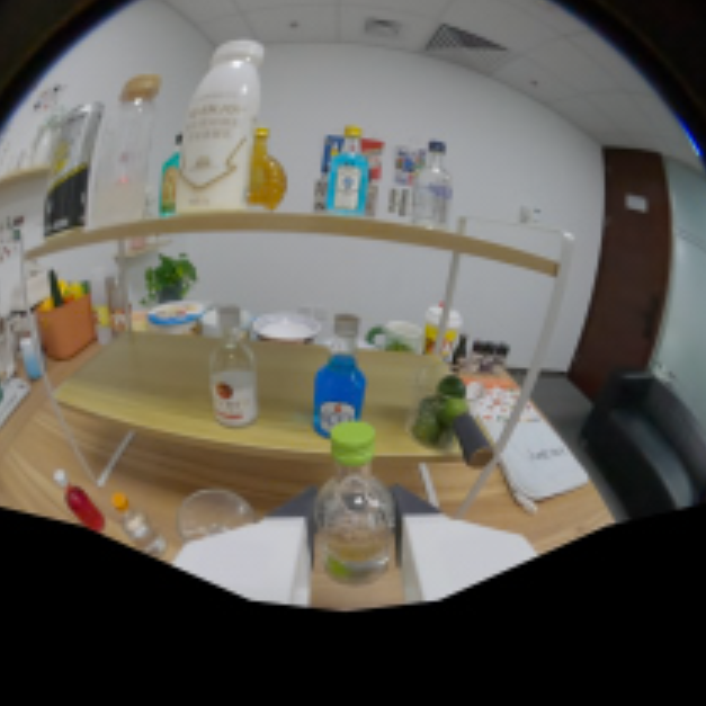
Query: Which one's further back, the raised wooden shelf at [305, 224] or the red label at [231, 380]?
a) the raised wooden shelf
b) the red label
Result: b)
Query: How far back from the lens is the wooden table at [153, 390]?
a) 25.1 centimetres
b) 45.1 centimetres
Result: a)
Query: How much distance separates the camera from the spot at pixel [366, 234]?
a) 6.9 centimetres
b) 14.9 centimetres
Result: b)
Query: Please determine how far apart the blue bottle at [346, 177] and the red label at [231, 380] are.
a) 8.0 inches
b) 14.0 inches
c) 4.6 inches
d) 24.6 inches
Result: a)
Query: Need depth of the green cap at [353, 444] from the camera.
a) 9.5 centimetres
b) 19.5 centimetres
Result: a)
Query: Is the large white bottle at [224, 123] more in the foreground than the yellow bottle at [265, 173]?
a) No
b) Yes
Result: b)
